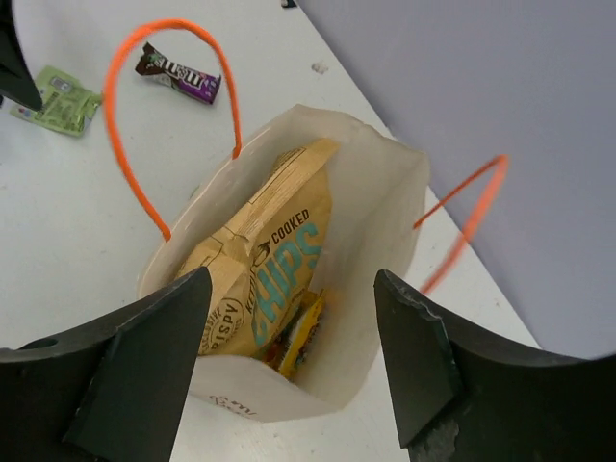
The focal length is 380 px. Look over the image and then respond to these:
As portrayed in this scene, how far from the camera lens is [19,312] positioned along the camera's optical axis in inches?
16.01

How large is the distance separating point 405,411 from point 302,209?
0.684ft

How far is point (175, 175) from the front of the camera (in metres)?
0.52

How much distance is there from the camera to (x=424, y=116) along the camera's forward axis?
609mm

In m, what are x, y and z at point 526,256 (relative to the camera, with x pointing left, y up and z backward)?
(-0.322, -0.029, -0.554)

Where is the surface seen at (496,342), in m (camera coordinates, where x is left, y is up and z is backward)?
(-0.040, -0.022, -0.079)

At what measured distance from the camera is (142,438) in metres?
0.09

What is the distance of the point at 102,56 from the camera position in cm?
56.6

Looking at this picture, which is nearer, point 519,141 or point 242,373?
point 242,373

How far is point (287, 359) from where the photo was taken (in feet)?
1.28

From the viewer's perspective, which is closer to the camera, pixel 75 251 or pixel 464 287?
pixel 75 251

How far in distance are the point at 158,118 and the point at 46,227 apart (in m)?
0.21

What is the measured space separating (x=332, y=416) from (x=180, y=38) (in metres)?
0.62

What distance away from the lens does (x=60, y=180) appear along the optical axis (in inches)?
18.74

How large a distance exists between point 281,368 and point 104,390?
33.5 cm

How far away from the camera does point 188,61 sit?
60.8 centimetres

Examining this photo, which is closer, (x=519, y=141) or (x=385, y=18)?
(x=519, y=141)

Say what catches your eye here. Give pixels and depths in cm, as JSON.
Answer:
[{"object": "large yellow crisp packet", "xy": [279, 250], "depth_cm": 30.7}, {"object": "small yellow wrapper", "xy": [304, 343], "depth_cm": 39.5}, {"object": "paper bag", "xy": [385, 183], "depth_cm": 34.2}]
